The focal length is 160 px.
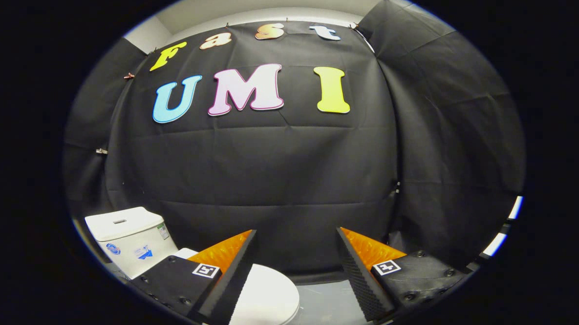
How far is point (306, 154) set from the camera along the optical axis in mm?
698

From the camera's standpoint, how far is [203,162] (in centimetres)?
66.9

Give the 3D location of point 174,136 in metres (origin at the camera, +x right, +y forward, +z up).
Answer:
(-0.592, 0.661, 0.156)

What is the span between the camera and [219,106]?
2.262 ft

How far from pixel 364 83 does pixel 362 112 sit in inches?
8.72

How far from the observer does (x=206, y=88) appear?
68.8 centimetres

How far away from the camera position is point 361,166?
0.701 meters

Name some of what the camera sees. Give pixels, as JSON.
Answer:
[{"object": "white strip", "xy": [495, 244]}, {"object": "pale grey floor", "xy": [327, 305]}]

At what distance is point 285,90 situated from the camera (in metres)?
0.702

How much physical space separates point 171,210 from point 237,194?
0.405 metres

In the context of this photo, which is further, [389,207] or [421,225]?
[389,207]

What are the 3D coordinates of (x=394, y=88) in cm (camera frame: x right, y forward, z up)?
(57.2, 65.2, 47.9)

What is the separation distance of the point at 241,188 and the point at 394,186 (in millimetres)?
756

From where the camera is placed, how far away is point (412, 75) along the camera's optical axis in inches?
20.02

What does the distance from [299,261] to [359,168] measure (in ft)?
2.015

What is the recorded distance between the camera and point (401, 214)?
0.640 m

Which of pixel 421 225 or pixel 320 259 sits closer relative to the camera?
pixel 421 225

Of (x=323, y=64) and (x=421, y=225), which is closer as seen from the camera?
(x=421, y=225)
